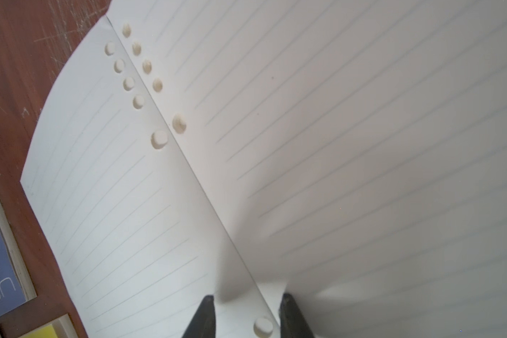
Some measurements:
How far laterally do the gripper fingers have to travel to be aligned with the page at column 401, row 147?
Answer: Right: 44 millimetres.
Up or down relative to the camera picture to get the arm pointing at the page at column 401, row 147?
Answer: Up.
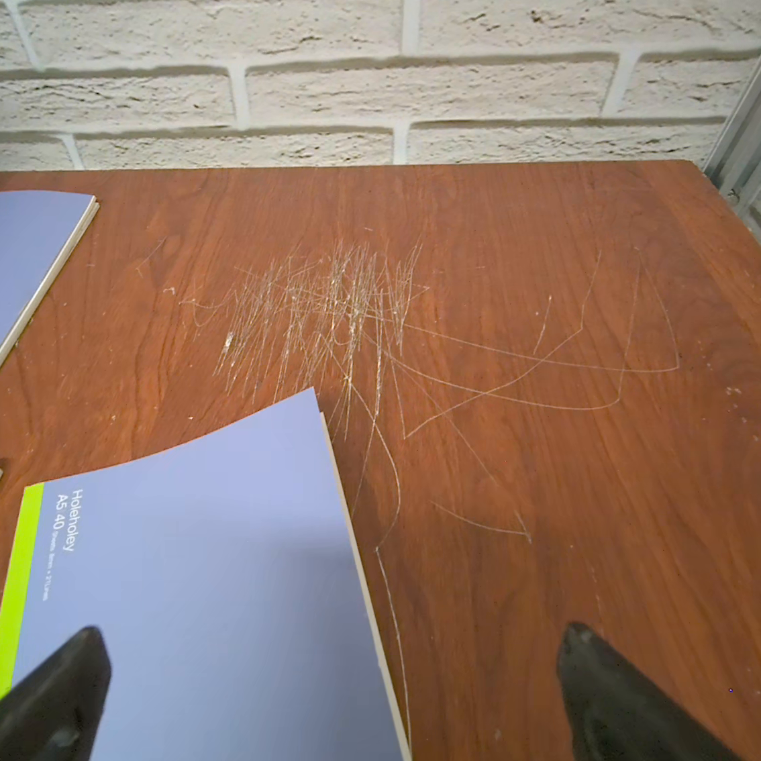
How far laterally do the gripper fingers have to travel to be aligned with the tilted purple notebook at column 202, row 557?
Answer: Left: 61 millimetres.
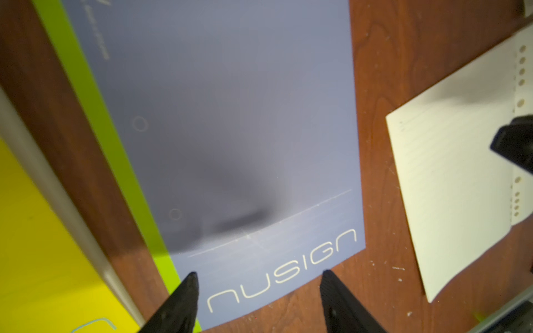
How far laterally do the gripper fingers have to travel to be aligned with the closed purple notebook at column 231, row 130?
Answer: Left: 19 millimetres.
